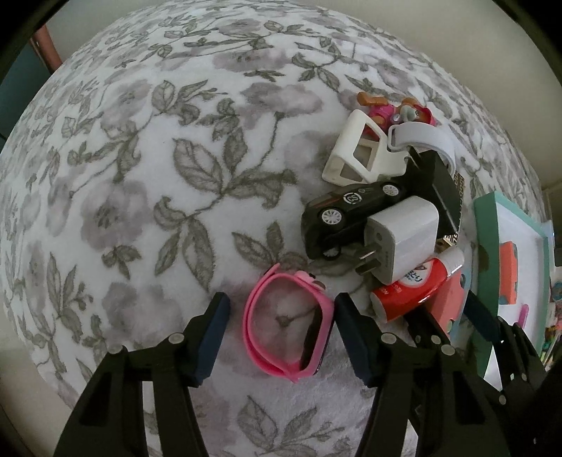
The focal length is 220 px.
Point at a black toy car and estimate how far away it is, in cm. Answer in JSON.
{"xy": [334, 219], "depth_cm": 10.4}
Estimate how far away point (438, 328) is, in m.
0.095
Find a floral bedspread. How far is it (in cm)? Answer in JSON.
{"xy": [161, 170], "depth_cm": 13.1}
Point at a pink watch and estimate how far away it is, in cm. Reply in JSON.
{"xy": [272, 365], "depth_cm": 11.2}
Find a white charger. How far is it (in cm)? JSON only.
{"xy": [400, 235], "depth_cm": 9.8}
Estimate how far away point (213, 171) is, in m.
0.135
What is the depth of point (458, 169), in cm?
16.2
